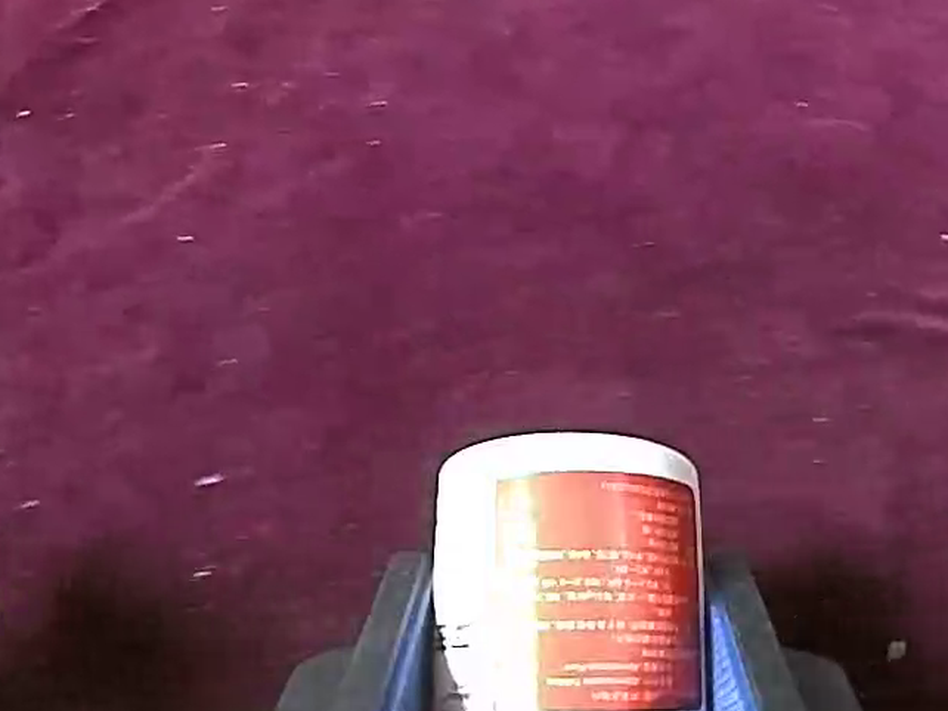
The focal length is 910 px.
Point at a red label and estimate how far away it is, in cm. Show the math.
Location: (594, 556)
Opposite edges: (501, 592), (699, 592)
Span in pixels = 699 - 501 = 198 px
Actual span ≈ 2.3 cm
Depth = focal length × actual span / span in pixels = 910 × 2.3 / 198 = 10.6 cm
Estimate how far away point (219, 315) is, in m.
0.231
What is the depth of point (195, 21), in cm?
31.0
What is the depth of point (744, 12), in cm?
24.0
